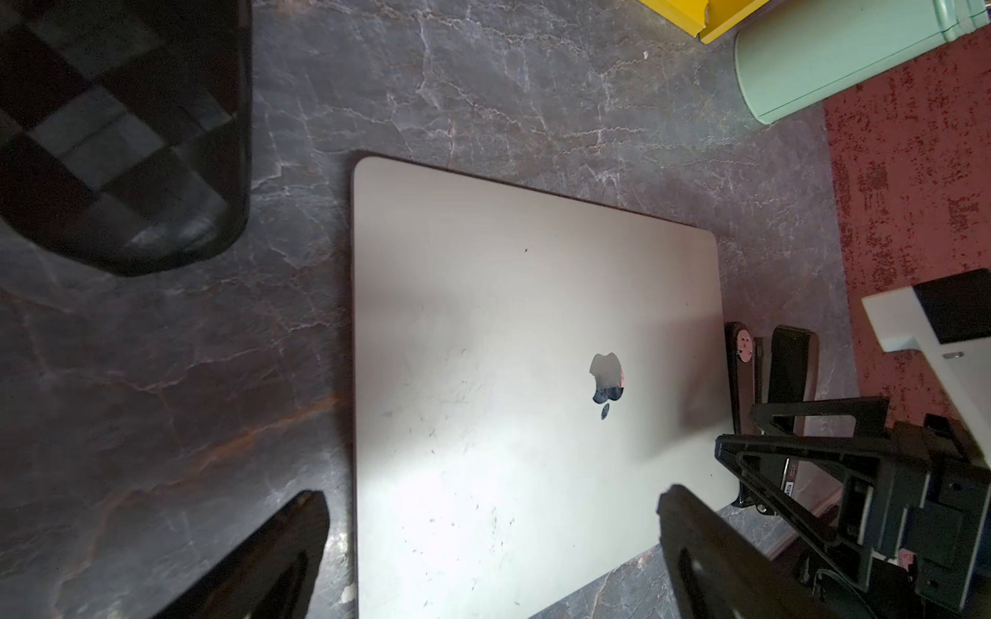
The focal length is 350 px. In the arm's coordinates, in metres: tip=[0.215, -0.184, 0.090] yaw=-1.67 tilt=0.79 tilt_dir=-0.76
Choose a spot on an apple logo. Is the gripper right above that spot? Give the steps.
Apple logo: at (607, 370)
Where the gripper would land: (406, 445)
Gap right in the picture ≈ 0.134 m
Gap up in the picture ≈ 0.028 m
Picture right, in the arm's axes = (cos(yaw), sin(yaw)) = (cos(-1.67), sin(-1.67)) = (-0.099, -0.995)
Picture up, in the arm's axes = (-sin(yaw), cos(yaw)) = (0.995, -0.099)
Move = gap right · picture right + gap up · picture up = 0.134 · (-0.099, -0.995) + 0.028 · (0.995, -0.099) = (0.015, -0.136) m
Goal = tip + move = (0.215, -0.184) + (0.015, -0.136) = (0.230, -0.320) m
Distance to move = √(0.015² + (-0.136)²) = 0.137 m
Lined up (within 0.02 m)? 0.137 ≥ 0.02, so no
